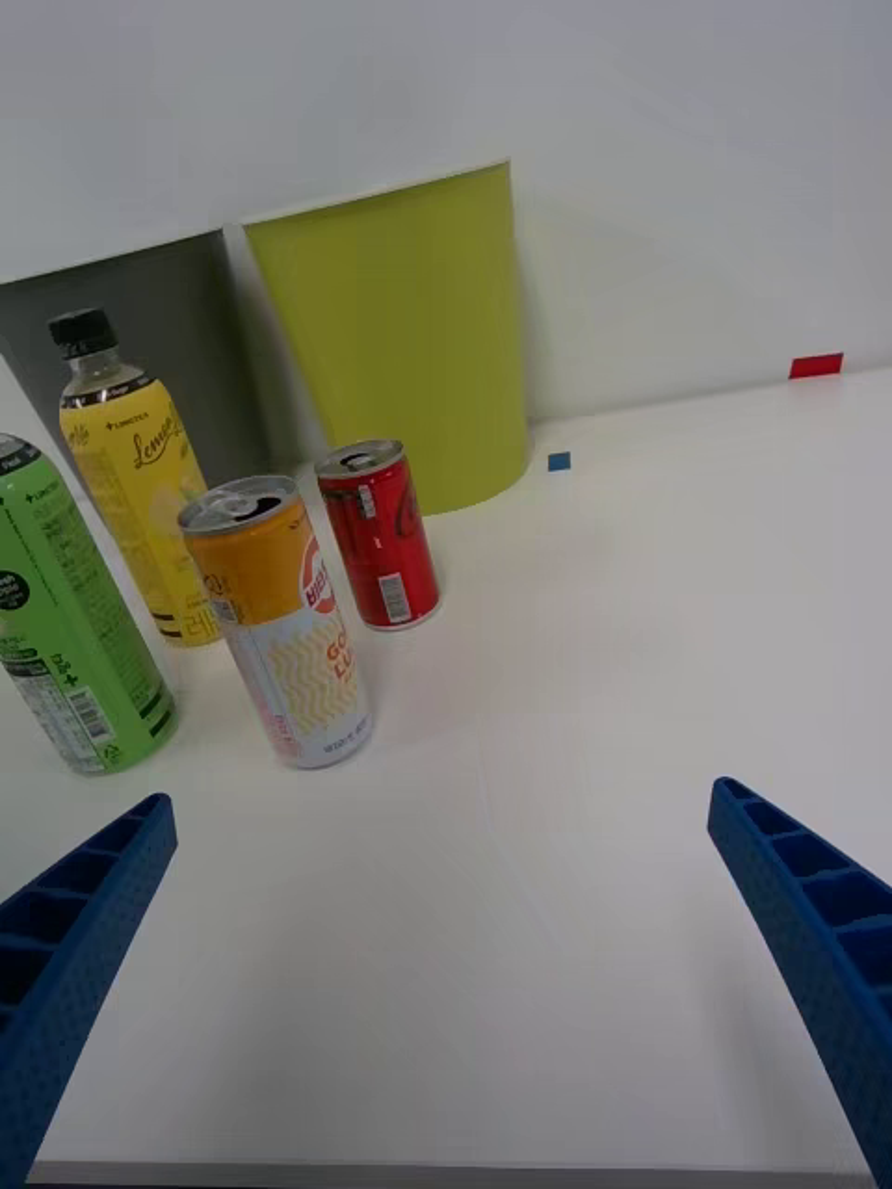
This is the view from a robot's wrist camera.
### For a vector drawn from the red can located at (x=372, y=509) to the yellow bottle located at (x=129, y=439) in image coordinates, does its horizontal component point right or left?
A) left
B) right
A

### If you stood facing the lens, would the orange can located at (x=259, y=560) be on your right compared to the green bottle located at (x=65, y=634)?
A) yes
B) no
B

### An arrow in the image starts at the orange can located at (x=259, y=560) and ends at the green bottle located at (x=65, y=634). Ignoring vertical movement, which way does it point, left or right?
A) right
B) left
B

### If a robot misplaced the red can located at (x=372, y=509) onto the yellow bottle located at (x=129, y=439)'s location, which direction in the image fixes it, left or right?
A) right
B) left
A

